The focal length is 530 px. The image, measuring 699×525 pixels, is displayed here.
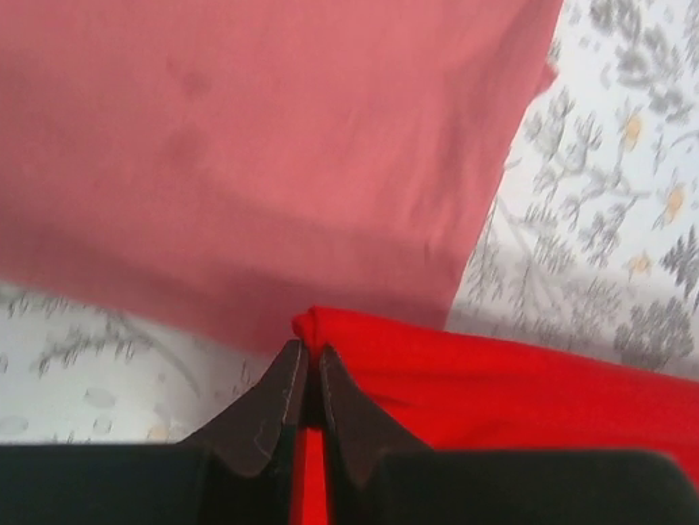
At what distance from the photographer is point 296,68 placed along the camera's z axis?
0.625 ft

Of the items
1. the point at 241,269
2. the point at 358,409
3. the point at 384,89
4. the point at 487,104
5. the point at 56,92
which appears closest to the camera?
the point at 358,409

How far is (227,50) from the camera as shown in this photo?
178 millimetres

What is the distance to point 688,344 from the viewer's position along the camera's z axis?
13.90 inches

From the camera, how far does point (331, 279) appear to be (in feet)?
0.674

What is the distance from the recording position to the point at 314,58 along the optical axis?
0.635 feet

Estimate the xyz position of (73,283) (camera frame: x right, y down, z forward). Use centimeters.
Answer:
(-9.0, 0.7, 16.6)

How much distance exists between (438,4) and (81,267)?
167mm

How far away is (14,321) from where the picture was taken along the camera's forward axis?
0.593 feet

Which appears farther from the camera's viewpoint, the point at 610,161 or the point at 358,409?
the point at 610,161

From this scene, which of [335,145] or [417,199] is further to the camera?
[417,199]

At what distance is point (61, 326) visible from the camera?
7.40 inches

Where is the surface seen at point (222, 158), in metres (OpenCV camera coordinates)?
(-0.043, -0.035, 0.179)

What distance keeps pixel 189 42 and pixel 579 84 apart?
202 millimetres

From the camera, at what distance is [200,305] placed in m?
0.181

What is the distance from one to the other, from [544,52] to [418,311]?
0.406ft

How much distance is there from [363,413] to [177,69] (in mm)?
131

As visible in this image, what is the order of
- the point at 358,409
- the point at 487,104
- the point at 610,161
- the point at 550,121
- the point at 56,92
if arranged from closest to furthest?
the point at 358,409 < the point at 56,92 < the point at 487,104 < the point at 550,121 < the point at 610,161

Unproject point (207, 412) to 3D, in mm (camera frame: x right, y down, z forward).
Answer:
(-60, 63, 216)

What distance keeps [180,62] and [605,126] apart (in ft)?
0.743

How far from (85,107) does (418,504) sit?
6.35 inches

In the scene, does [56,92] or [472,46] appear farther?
[472,46]

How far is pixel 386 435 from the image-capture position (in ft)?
0.275
